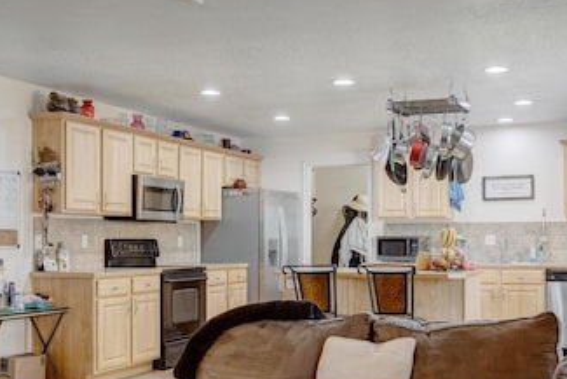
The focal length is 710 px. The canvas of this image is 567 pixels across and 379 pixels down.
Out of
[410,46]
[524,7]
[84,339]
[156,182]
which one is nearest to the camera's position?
[524,7]

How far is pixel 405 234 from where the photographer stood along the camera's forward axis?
8.23 metres

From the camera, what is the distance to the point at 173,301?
6.79 metres

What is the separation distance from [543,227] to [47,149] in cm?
511

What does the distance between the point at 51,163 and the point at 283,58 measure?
2.22m

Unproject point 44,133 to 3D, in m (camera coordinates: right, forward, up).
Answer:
(-1.98, 6.14, 0.46)

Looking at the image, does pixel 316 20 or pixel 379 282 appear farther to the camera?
pixel 379 282

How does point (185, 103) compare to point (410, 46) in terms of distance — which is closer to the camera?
point (410, 46)

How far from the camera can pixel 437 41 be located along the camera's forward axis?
183 inches

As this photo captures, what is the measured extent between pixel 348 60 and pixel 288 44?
56 centimetres

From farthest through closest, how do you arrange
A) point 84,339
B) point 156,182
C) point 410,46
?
point 156,182 → point 84,339 → point 410,46

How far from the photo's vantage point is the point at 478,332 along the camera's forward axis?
2887 mm

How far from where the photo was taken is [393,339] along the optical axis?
118 inches

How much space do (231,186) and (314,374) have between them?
17.1 feet

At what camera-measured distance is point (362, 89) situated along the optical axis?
6.16m

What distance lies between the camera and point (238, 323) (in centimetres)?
342

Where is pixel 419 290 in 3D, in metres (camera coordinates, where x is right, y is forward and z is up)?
(1.08, 5.57, -0.81)

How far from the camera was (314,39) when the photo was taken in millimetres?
4691

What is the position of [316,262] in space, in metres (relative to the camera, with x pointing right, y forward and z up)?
(0.48, 10.25, -1.06)

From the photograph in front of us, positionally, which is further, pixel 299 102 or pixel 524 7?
pixel 299 102

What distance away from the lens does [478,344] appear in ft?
9.32

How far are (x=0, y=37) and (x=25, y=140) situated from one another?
1.49m

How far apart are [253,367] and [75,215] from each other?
370 centimetres
